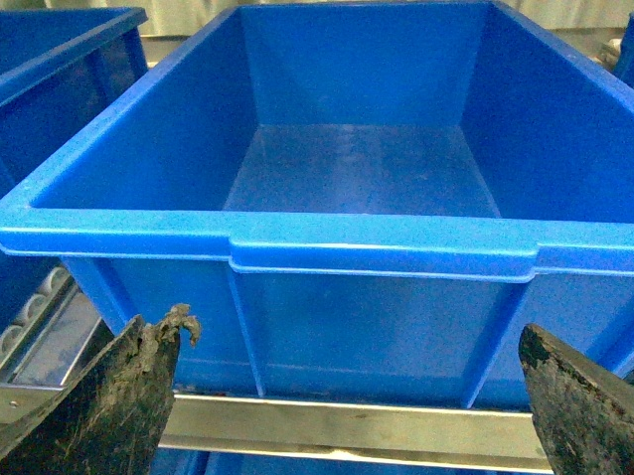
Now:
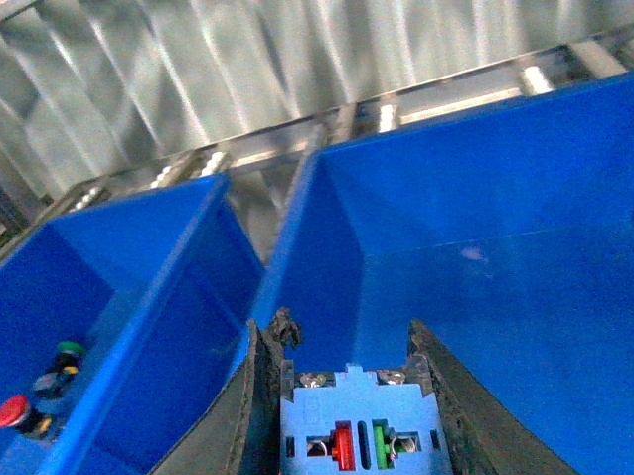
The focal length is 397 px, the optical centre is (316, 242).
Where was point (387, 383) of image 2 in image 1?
moved
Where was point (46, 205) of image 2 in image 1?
out of view
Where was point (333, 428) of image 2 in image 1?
out of view
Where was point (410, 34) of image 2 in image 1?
out of view
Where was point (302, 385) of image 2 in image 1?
moved
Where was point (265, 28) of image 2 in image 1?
out of view
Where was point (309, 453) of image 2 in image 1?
out of view
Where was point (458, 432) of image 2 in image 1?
on the gripper
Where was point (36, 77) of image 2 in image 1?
out of view
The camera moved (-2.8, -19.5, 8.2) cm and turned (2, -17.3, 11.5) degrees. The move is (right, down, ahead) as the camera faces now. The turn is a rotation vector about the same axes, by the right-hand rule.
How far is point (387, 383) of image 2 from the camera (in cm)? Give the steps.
Match in image 1: it moved, so can't triangulate
Depth ≈ 8.2 cm
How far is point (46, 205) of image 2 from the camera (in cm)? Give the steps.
Match in image 1: out of view, so can't triangulate
Depth ≈ 120.0 cm
